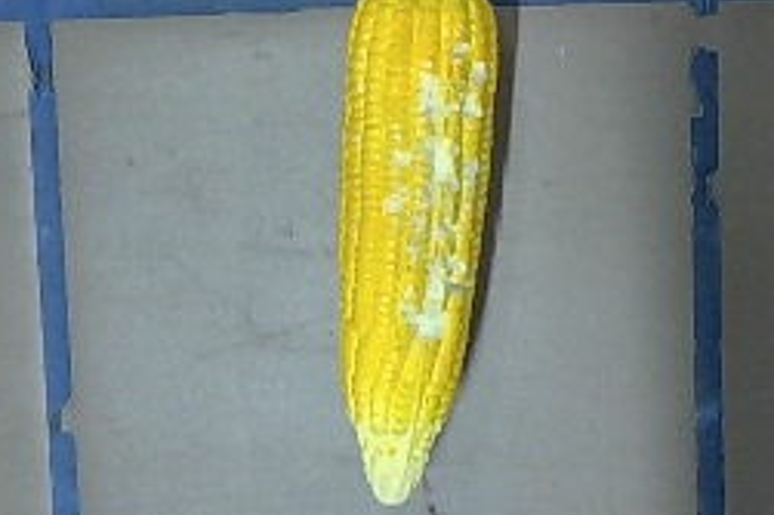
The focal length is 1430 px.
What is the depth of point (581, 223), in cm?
51.5
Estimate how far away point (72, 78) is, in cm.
51.6
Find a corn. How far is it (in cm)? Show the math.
Position in the image: (417, 232)
Opposite edges: (336, 239), (484, 245)
Size in pixels = sqrt((484 - 336)^2 + (245 - 239)^2) = 148 px
Physical size ≈ 5.0 cm
Distance from the camera = focal length * physical size / size in pixels = 1430 * 5.0 / 148 = 48.3 cm
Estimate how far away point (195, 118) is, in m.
0.516
